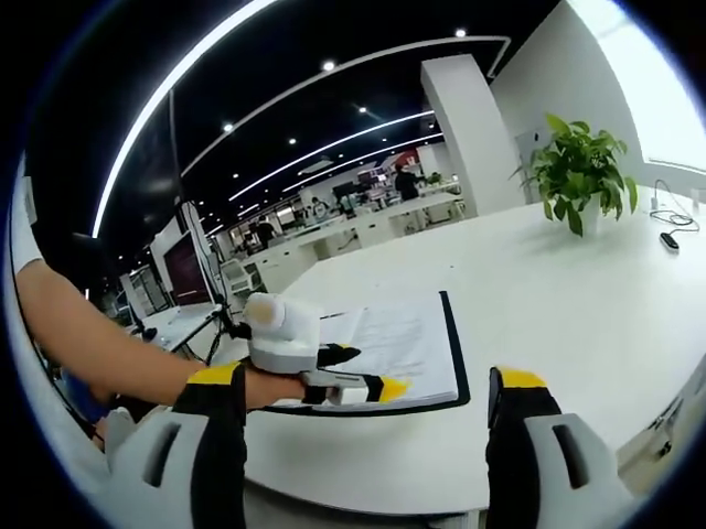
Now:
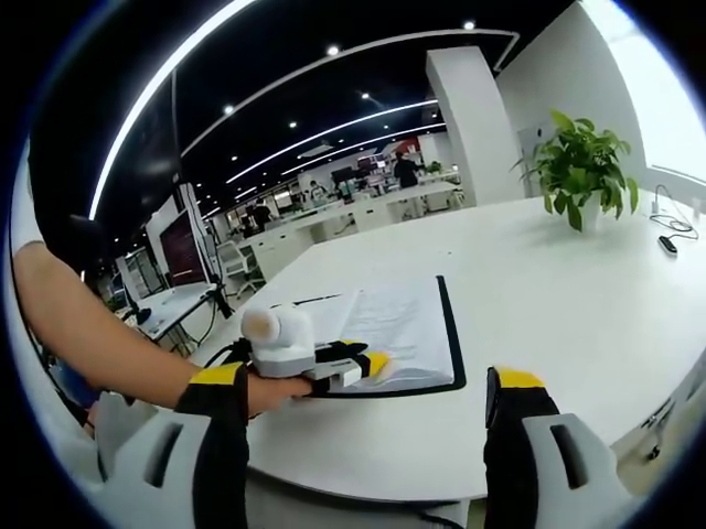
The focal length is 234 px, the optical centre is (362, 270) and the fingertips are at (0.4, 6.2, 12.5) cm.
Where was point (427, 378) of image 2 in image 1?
[433, 395]
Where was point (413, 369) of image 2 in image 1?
[418, 387]
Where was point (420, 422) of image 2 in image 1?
[427, 438]
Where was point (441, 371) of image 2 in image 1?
[446, 388]
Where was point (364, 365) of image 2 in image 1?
[373, 385]
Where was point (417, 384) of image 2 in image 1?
[423, 401]
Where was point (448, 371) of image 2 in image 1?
[452, 388]
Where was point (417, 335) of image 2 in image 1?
[422, 352]
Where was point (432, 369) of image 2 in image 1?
[438, 386]
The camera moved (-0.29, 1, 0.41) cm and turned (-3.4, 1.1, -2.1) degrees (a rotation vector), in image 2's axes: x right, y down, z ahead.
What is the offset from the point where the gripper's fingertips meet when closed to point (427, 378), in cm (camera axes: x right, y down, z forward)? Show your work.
Match in image 1: (433, 395)
Lens distortion: too large to triangulate
Estimated depth ≈ 25.8 cm
Right of the camera ≈ 8.0 cm
Down from the camera ≈ 13.4 cm
From the fingertips = (right, down, depth) - fingertips = (8.0, 13.4, 25.8) - (0.4, 6.2, 12.5) = (7.6, 7.2, 13.3) cm
Between the fingers? no
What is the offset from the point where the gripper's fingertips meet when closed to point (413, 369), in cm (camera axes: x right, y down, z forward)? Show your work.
Match in image 1: (418, 387)
Lens distortion: too large to triangulate
Estimated depth ≈ 28.1 cm
Right of the camera ≈ 6.6 cm
Down from the camera ≈ 13.0 cm
From the fingertips = (right, down, depth) - fingertips = (6.6, 13.0, 28.1) - (0.4, 6.2, 12.5) = (6.2, 6.8, 15.6) cm
Between the fingers? no
